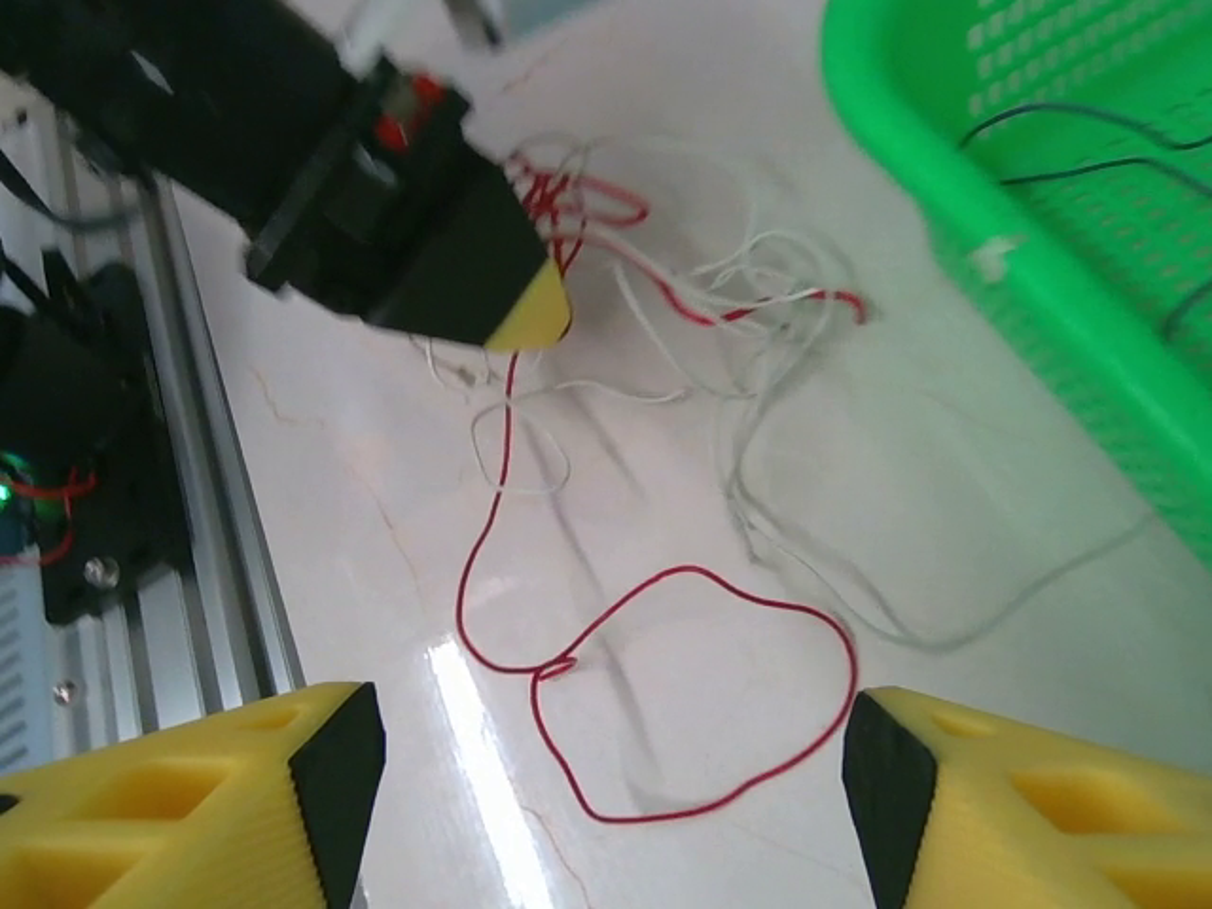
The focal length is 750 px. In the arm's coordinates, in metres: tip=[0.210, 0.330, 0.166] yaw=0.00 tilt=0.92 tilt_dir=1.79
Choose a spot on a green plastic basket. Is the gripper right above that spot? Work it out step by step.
Green plastic basket: at (1053, 275)
Spot straight below the gripper: (744, 762)
Gap right in the picture ~ 0.082 m
Gap up in the picture ~ 0.090 m
Picture right, in the arm's axes = (cos(yaw), sin(yaw)) = (cos(0.00), sin(0.00)) = (1.000, 0.000)
Picture up, in the arm's axes = (-sin(yaw), cos(yaw)) = (0.000, 1.000)
Move = gap right * picture right + gap up * picture up = 0.082 * (1.000, 0.000) + 0.090 * (0.000, 1.000) = (0.082, 0.090) m
Target = tip + move = (0.210, 0.330) + (0.082, 0.090) = (0.292, 0.420) m
Distance to move = sqrt(0.082**2 + 0.090**2) = 0.122 m
Lined up (within 0.02 m)? 0.122 >= 0.02, so no
